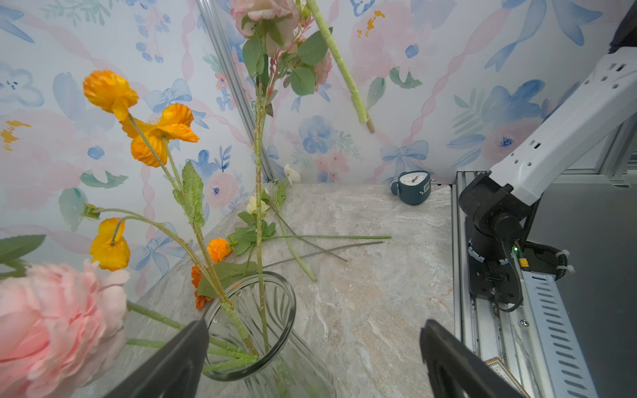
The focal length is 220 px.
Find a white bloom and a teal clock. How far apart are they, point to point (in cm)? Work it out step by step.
White bloom: at (293, 174), depth ≈ 84.0 cm
Teal clock: at (410, 185), depth ≈ 58.4 cm
Gap in the image plane ≈ 33.6 cm
Depth gap = 84.0 - 58.4 = 25.6 cm
Distance = √(gap in the image plane² + depth gap²) = √(33.6² + 25.6²) = 42.2 cm
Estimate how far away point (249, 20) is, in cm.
25.2
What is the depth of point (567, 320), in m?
0.32
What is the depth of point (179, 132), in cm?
23.7
